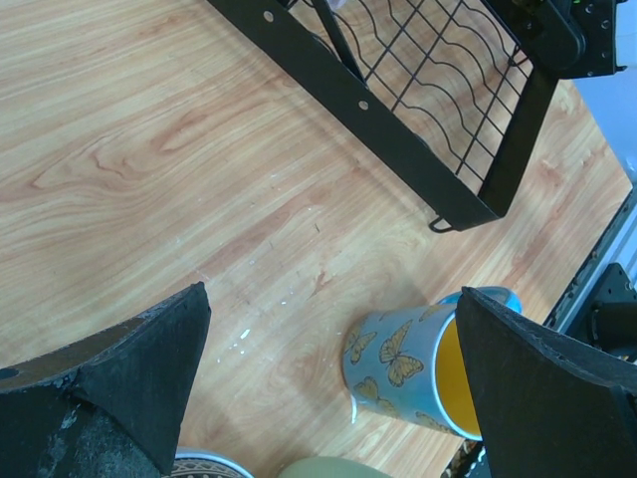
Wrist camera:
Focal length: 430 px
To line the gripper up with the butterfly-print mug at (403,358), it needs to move 4.5 cm to the right.
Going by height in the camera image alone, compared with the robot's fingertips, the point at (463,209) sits higher.
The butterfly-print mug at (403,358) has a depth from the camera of 27.8 cm.
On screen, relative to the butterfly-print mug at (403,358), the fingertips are higher.
